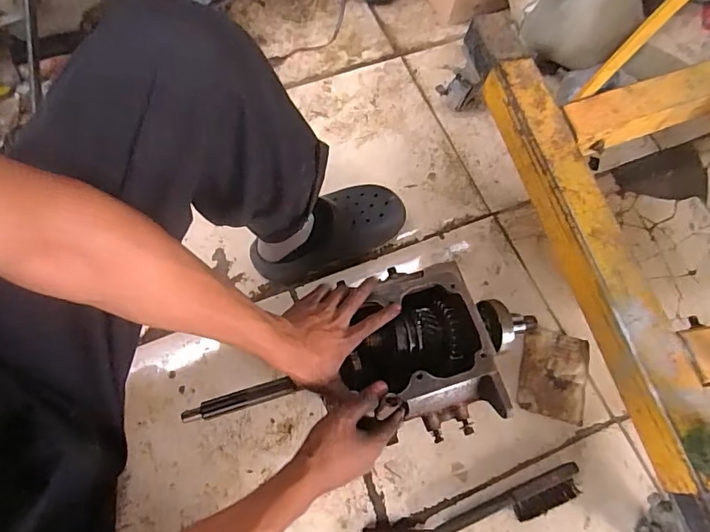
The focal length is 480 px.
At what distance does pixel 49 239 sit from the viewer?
0.282 metres

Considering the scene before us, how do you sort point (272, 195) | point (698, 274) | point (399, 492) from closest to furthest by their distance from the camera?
point (272, 195) → point (399, 492) → point (698, 274)

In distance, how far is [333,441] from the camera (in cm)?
45.9

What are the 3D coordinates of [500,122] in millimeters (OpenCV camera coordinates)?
(254, -250, 846)

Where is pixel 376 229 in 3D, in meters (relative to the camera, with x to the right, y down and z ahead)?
(0.035, -0.061, 0.816)

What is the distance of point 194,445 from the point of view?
0.708 metres

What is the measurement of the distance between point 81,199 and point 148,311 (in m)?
0.097

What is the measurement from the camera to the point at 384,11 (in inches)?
42.01

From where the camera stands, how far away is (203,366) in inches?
30.18

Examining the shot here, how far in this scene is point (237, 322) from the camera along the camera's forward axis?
41.7cm

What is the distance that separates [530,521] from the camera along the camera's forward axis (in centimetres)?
71.8

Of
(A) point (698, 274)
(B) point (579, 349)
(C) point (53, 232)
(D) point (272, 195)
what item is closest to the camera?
(C) point (53, 232)

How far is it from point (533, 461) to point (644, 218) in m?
0.514

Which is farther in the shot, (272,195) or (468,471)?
(468,471)

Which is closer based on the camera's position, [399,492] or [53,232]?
[53,232]

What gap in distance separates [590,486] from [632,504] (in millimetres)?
64

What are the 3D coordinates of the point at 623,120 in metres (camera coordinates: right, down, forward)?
(0.445, -0.241, 0.810)

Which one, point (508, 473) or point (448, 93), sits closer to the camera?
point (508, 473)

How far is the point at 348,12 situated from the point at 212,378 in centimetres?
82.4

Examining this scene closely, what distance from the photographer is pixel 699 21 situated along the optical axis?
3.740 feet

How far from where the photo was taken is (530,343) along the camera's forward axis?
2.693 feet

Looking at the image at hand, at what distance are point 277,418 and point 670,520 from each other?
572mm

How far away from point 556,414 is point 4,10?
1079mm
